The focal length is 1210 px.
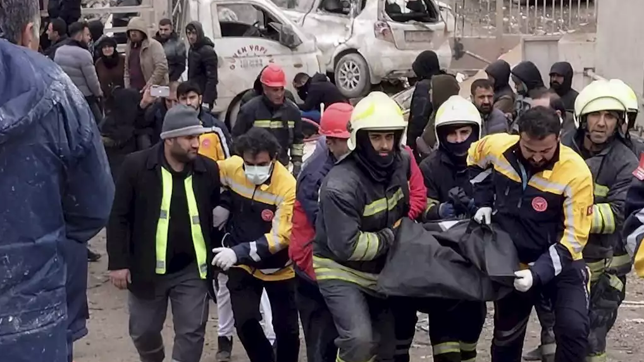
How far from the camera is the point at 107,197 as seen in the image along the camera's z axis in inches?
134

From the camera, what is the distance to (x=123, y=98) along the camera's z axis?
33.9 feet

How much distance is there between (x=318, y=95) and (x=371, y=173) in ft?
19.4

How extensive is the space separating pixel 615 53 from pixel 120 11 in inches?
311

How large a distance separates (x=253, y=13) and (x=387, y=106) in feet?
39.1

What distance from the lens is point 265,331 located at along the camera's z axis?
7821 millimetres

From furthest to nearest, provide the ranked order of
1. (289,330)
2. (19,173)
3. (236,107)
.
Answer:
(236,107), (289,330), (19,173)

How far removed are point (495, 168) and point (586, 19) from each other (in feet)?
45.1

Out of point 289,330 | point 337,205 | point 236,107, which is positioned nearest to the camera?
point 337,205

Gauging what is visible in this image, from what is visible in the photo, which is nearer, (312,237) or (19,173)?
(19,173)

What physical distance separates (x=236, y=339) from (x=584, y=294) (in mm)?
3093

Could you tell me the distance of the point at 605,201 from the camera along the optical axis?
6.69 m

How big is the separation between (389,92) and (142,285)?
1297 cm

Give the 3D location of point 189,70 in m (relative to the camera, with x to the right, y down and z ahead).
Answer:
(-1.70, -1.41, 15.52)

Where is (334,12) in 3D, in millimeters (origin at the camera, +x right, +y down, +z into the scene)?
(202, -2747, 19850)

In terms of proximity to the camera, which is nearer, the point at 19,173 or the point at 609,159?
the point at 19,173

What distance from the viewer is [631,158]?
674cm

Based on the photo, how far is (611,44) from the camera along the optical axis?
1611 centimetres

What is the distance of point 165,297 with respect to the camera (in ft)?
22.1

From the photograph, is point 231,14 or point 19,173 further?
point 231,14

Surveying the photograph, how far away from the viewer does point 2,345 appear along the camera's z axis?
3153 millimetres

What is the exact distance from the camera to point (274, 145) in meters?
6.94

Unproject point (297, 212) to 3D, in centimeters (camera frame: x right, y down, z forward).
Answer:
(-13, 17, 656)
